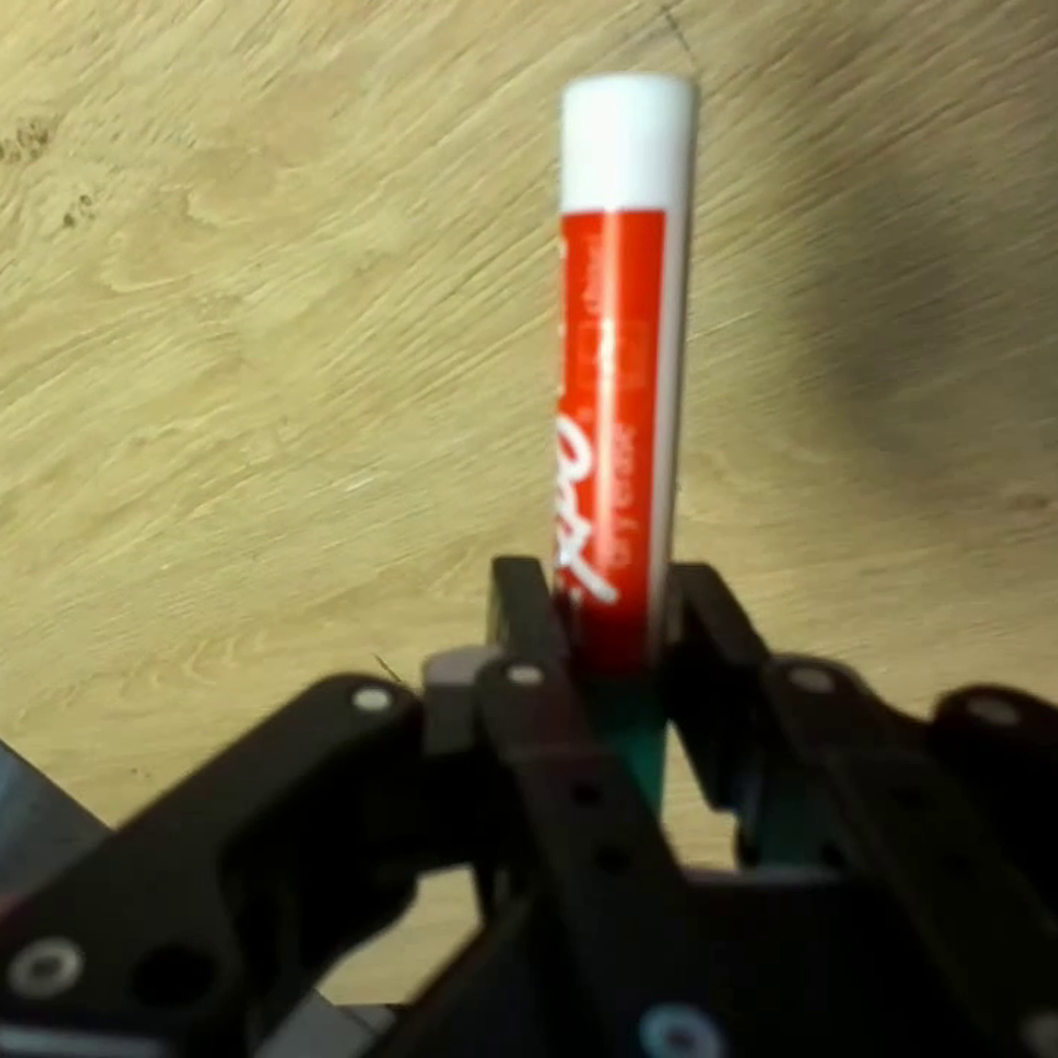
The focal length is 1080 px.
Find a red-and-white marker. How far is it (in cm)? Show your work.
Pixel: (625, 108)
Opposite edges: (620, 675), (629, 74)
Apparent size = √((629 − 620)² + (675 − 74)²) = 601 px
Real size ≈ 8.0 cm
Depth = focal length × real size ÷ apparent size = 1080 × 8.0 ÷ 601 = 14.4 cm
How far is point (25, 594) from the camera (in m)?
0.502
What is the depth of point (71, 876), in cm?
9.2
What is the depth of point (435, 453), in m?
0.370
